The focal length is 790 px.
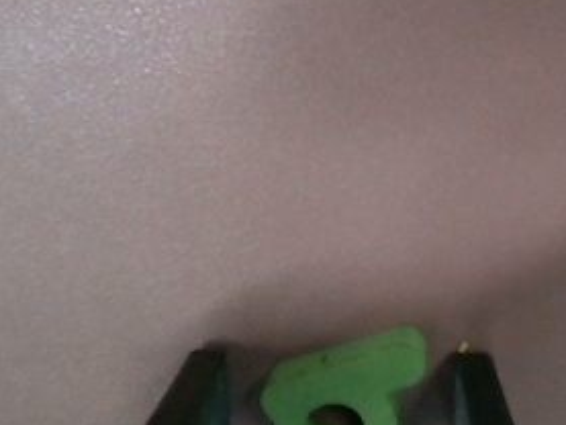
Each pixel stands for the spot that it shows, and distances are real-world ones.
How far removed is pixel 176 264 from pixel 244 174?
2.3 cm

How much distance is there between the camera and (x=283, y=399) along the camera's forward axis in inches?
6.22

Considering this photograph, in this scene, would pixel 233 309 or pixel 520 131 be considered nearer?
pixel 520 131

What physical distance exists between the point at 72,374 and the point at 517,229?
0.094 m

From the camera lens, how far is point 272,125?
0.490ft

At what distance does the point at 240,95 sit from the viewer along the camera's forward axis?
0.149 meters

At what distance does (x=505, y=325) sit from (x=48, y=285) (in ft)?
0.297

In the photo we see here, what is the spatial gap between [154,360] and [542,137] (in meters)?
0.088

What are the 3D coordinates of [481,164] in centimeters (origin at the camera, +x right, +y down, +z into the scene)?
(3.7, -0.9, 14.4)

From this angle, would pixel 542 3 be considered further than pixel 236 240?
No

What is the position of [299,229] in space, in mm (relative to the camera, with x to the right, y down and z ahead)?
(4, 3, 154)

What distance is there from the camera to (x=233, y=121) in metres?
0.151

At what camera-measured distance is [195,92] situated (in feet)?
0.493

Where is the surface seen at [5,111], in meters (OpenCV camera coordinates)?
(-0.053, -0.020, 0.159)

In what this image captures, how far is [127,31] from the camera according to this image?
0.491ft

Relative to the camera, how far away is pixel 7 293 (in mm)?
169

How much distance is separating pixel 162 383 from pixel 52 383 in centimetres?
2.3

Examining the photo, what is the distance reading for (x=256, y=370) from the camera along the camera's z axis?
164mm

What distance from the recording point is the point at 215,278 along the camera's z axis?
0.160 m

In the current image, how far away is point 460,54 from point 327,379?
66 millimetres
